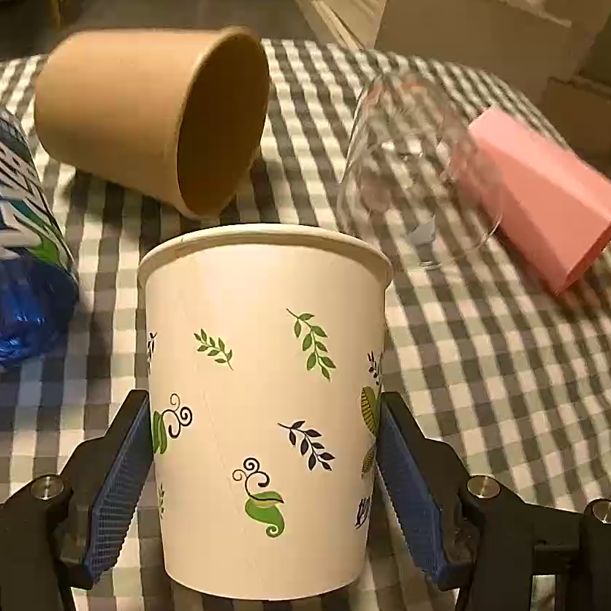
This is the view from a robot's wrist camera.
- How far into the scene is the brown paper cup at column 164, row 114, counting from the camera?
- approx. 15.0 centimeters
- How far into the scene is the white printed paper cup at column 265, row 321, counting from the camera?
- approx. 8.7 centimeters
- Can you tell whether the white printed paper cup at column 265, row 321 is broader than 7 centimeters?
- no
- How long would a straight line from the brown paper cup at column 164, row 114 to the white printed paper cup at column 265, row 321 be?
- approx. 10.0 centimeters
